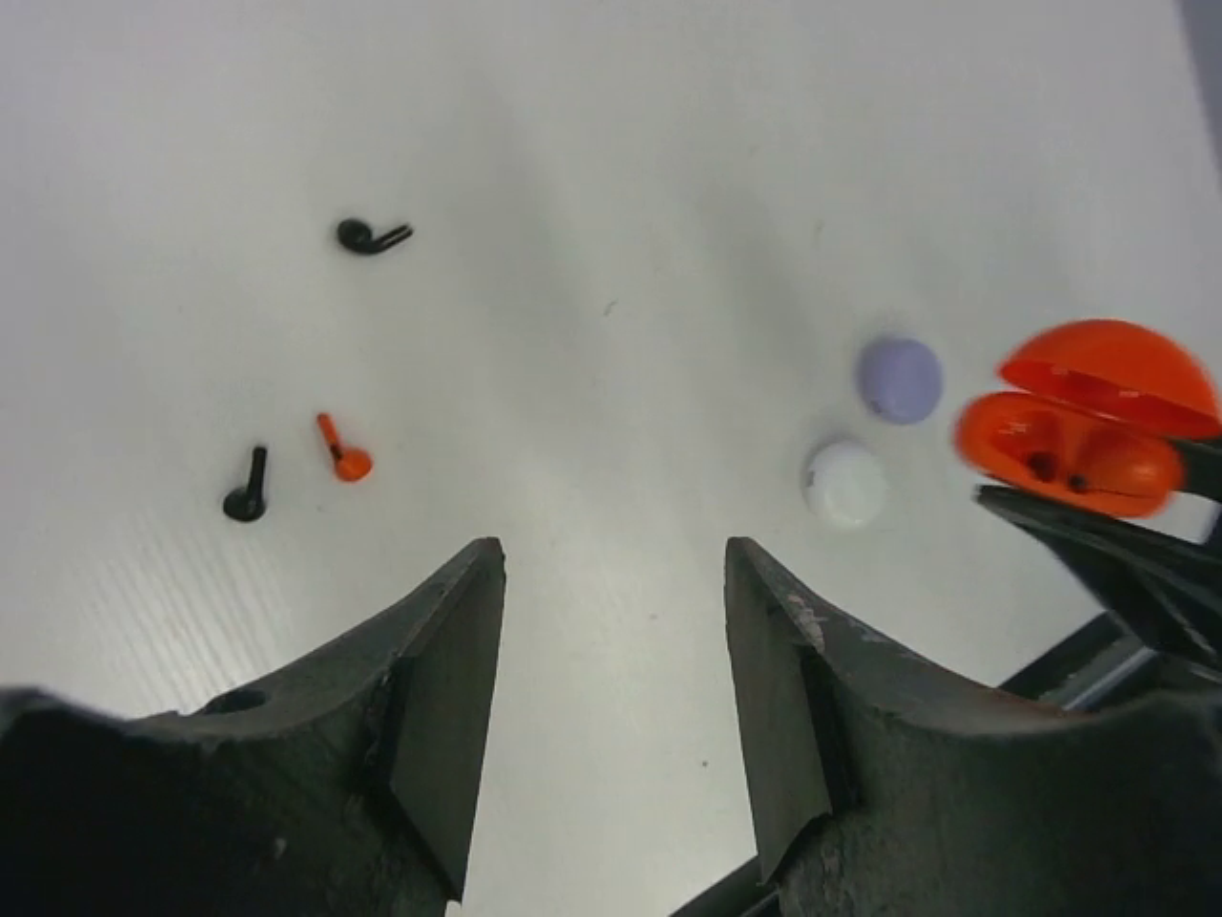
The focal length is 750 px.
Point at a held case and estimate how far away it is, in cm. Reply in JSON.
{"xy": [1070, 446], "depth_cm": 17.0}
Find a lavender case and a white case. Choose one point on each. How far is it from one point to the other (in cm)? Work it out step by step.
Lavender case: pixel (898, 377), depth: about 42.4 cm
White case: pixel (842, 484), depth: about 40.9 cm
Difference across the image: about 7.0 cm
Depth difference = 42.4 - 40.9 = 1.5 cm
Straight-line distance = sqrt(difference across the image^2 + depth difference^2) = sqrt(7.0^2 + 1.5^2) = 7.2 cm
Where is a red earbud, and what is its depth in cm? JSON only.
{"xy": [344, 455], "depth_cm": 32.2}
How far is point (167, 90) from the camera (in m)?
0.303
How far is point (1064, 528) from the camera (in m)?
0.191
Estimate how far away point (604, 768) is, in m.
0.376
